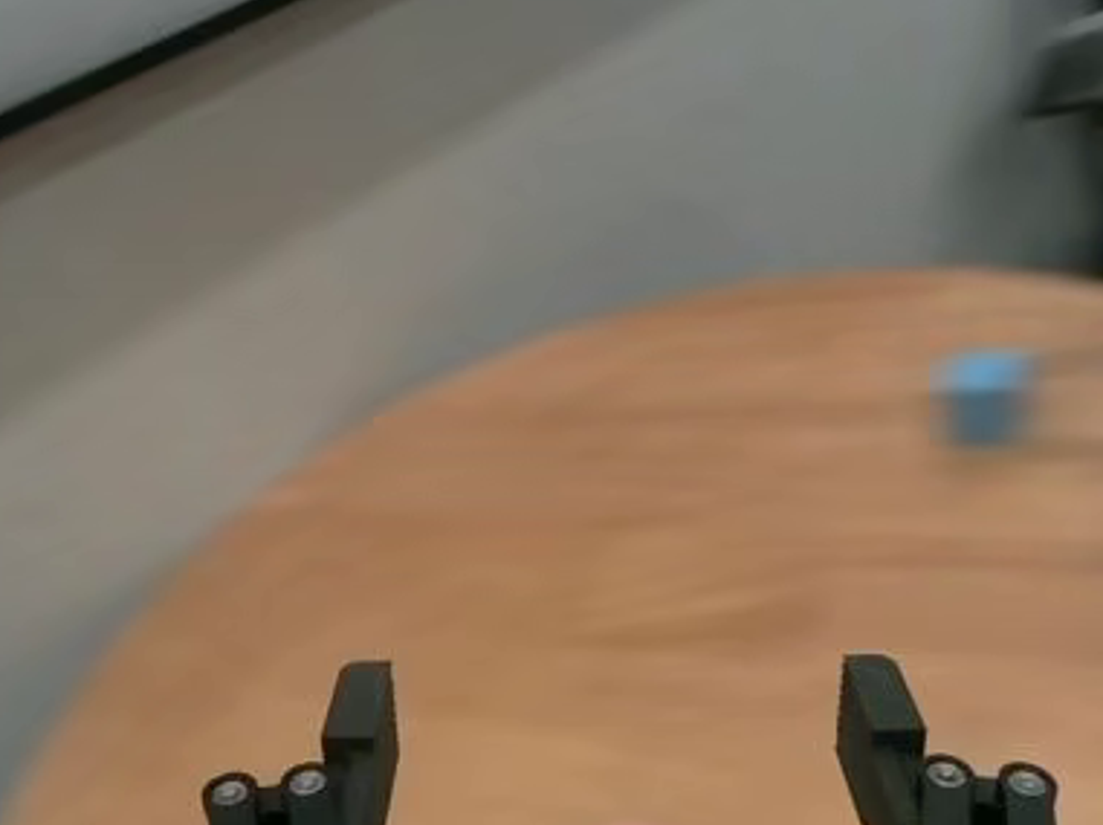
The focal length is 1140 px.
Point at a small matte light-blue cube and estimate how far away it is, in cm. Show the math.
Position in the image: (985, 386)
Edges: (985, 351), (985, 444)
Size in pixels = 444 - 351 = 93 px
Actual size: about 4.0 cm
Depth = focal length * actual size / size in pixels = 1140 * 4.0 / 93 = 49.0 cm
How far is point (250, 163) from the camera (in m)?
0.63
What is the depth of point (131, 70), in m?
0.54
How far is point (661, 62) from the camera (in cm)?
88.3
